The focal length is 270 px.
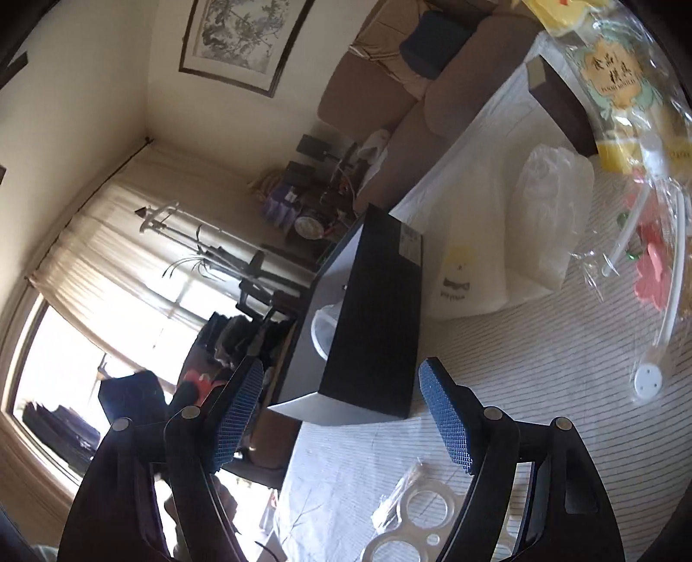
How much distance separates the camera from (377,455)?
0.948 feet

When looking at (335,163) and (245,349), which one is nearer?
(245,349)

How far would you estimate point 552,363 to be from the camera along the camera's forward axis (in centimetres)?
14.8

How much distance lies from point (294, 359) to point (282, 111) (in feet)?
6.076

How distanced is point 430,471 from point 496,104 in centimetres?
54.1

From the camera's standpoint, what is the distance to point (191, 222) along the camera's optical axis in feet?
5.034

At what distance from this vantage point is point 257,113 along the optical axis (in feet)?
5.519

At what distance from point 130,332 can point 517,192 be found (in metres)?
2.069

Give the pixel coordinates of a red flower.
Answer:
(649, 268)

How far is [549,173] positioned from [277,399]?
0.548 metres

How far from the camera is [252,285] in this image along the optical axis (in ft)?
4.774

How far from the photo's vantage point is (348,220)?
1.455 m

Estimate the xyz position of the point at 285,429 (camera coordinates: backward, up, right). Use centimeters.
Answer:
(-94.8, -57.6, -21.8)

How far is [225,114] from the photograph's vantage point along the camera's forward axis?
1.717 metres

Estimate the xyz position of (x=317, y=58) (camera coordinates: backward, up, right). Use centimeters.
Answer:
(-124.8, 147.8, -14.6)

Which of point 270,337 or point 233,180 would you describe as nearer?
point 270,337

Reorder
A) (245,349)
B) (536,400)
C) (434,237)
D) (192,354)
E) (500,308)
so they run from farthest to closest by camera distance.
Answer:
(192,354) → (245,349) → (434,237) → (500,308) → (536,400)

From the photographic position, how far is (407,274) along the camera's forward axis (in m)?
0.391
